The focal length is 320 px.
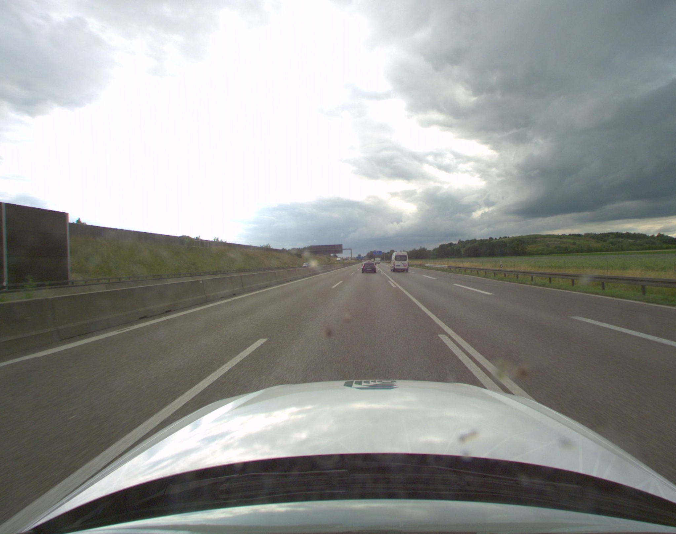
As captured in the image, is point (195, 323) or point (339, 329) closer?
point (339, 329)

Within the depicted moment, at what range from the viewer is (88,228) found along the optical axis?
155 ft

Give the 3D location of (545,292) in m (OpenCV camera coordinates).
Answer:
(9.59, 1.14, 13.99)

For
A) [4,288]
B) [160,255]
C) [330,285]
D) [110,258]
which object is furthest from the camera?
[160,255]

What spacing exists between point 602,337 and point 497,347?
7.80 feet

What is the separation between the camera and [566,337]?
598cm

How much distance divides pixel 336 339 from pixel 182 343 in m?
3.07

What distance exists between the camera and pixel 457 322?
25.6 feet

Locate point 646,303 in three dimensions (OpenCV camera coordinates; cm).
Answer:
(1018, 119, 974)

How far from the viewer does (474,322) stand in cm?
773

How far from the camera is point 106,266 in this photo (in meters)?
42.8

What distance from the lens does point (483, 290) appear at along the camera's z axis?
51.9 feet

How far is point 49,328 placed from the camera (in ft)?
23.3

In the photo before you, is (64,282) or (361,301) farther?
(64,282)

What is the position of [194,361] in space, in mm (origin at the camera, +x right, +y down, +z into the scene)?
(-2289, 1503, 5491)

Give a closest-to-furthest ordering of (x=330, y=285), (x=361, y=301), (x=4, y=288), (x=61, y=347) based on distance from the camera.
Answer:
1. (x=61, y=347)
2. (x=361, y=301)
3. (x=330, y=285)
4. (x=4, y=288)

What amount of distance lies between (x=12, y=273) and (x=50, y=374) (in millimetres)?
29847

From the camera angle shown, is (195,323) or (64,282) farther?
(64,282)

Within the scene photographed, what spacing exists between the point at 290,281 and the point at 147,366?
833 inches

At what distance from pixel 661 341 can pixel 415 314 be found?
17.3 ft

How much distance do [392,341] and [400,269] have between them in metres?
34.2

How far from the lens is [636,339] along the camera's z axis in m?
5.63

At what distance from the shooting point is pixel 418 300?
12397mm
